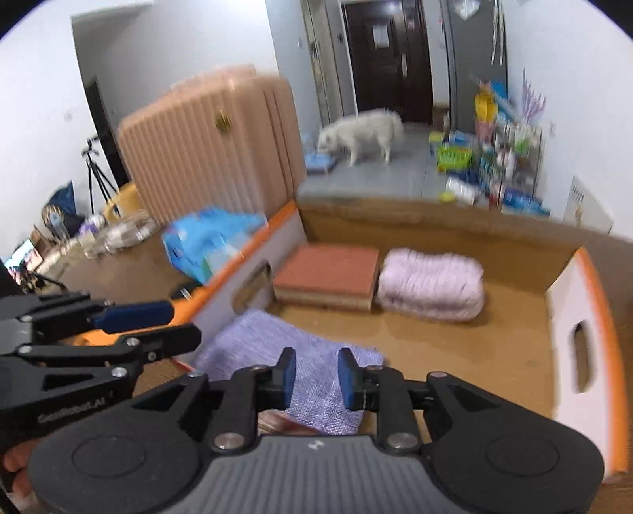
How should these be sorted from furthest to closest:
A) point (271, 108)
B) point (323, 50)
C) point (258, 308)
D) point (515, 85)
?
point (323, 50) → point (515, 85) → point (271, 108) → point (258, 308)

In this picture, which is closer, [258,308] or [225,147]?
[258,308]

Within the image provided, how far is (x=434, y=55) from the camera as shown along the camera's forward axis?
2.932 meters

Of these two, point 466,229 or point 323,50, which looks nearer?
point 466,229

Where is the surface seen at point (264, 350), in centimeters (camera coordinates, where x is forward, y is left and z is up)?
(22.4, 4.2, -5.1)

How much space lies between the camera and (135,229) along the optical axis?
1.717 ft

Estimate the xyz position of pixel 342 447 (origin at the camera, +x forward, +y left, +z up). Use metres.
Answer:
(0.055, -0.005, -0.034)

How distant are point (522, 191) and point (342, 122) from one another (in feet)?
5.559

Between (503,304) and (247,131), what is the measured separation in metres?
0.366

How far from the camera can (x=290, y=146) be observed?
0.416 metres

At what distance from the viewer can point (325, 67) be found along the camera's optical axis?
289.2 centimetres

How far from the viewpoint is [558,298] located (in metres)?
0.227

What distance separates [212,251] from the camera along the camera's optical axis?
0.336 meters

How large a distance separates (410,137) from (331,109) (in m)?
1.048

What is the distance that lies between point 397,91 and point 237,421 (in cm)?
463.3

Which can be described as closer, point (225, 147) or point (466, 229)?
point (466, 229)

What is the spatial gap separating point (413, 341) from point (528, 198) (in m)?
1.706

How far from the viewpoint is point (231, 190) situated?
40.3 cm

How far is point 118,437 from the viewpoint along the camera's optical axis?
0.048 m

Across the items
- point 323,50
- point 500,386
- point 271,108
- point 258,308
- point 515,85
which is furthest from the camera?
point 323,50

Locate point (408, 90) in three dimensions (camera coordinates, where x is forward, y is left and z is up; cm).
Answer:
(343.9, -132.1, 283.3)

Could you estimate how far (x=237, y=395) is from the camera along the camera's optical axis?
7.8 centimetres

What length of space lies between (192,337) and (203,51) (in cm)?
310.3
